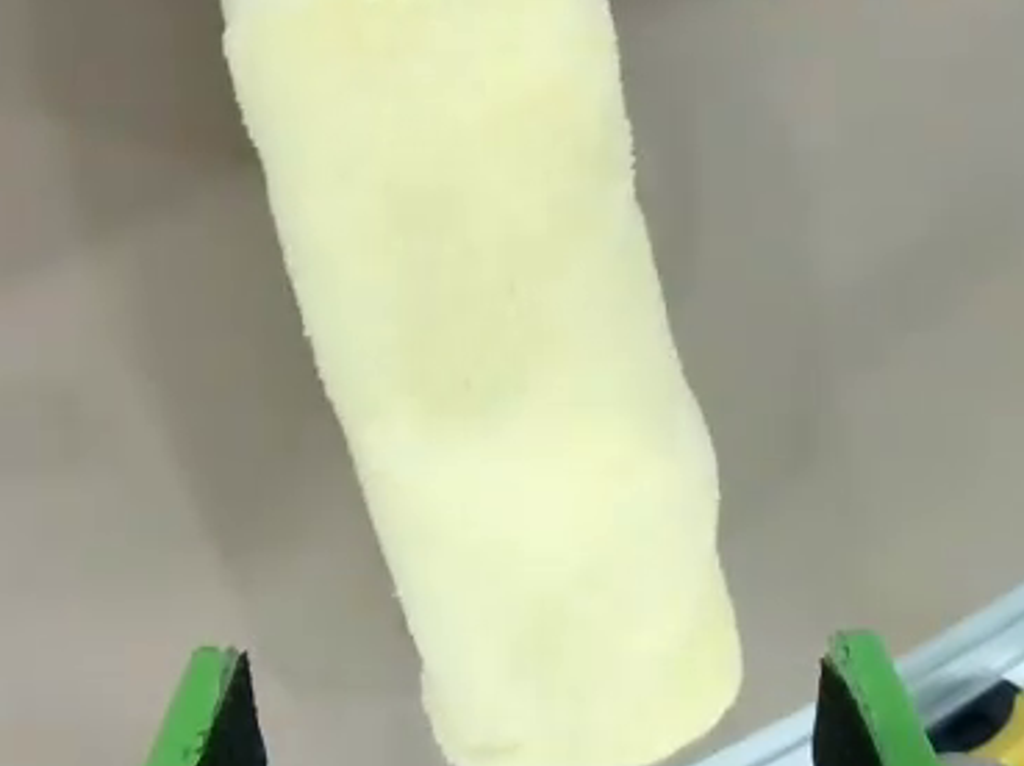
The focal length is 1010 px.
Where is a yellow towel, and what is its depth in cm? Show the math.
Location: (473, 342)
Edges: (312, 343), (653, 264)
Span in pixels = √((653 - 312)² + (343 - 264)²) = 350 px
Real span ≈ 7.1 cm
Depth = focal length × real span / span in pixels = 1010 × 7.1 / 350 = 20.5 cm
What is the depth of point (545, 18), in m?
0.178
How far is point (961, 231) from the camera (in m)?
0.287
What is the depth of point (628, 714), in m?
0.211
